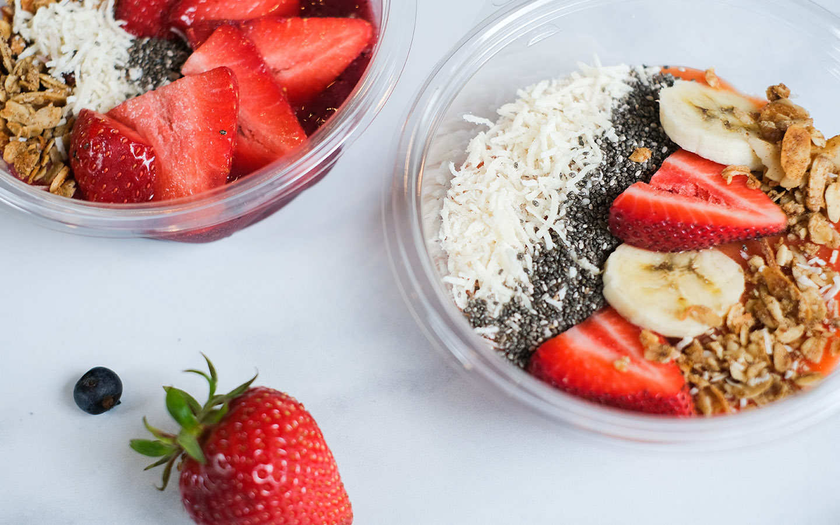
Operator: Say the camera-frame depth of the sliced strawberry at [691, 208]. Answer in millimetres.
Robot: 204 millimetres.
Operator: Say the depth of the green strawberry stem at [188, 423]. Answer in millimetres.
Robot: 184 millimetres.
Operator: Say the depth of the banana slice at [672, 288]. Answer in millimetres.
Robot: 201 millimetres.
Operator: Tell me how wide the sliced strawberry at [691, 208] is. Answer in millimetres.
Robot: 21 millimetres.
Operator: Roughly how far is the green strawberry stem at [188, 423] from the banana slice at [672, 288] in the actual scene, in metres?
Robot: 0.107 metres.
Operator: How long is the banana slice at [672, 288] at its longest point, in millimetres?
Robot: 30 millimetres.
